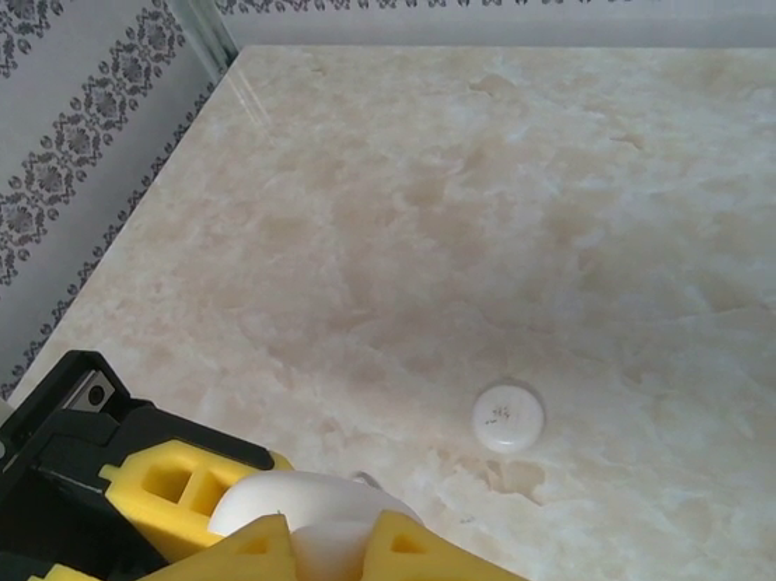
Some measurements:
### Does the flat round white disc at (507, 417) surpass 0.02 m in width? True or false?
true

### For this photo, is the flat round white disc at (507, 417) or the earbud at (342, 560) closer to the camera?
The earbud is the nearer one.

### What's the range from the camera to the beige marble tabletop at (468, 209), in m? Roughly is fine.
About 0.50 m from the camera.

